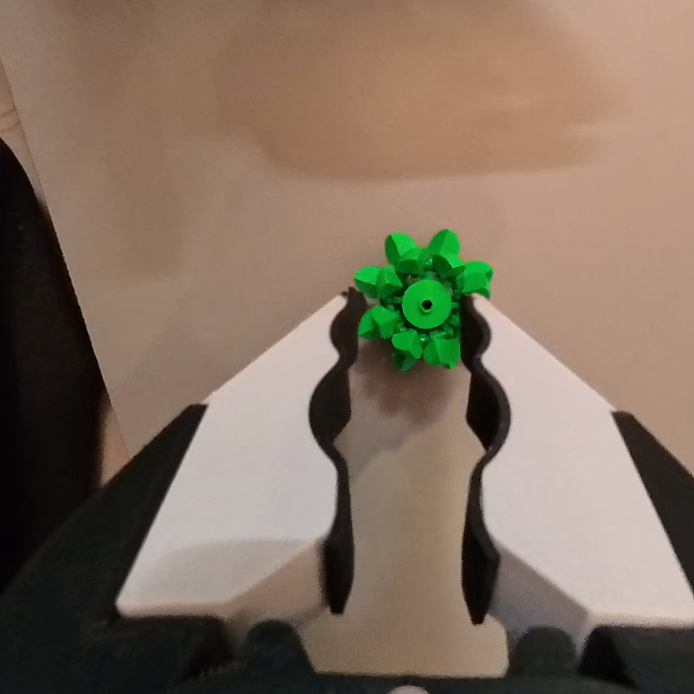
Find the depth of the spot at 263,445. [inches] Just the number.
3.4
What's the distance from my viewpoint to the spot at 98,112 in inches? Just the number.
8.1
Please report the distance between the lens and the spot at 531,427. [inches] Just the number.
3.4
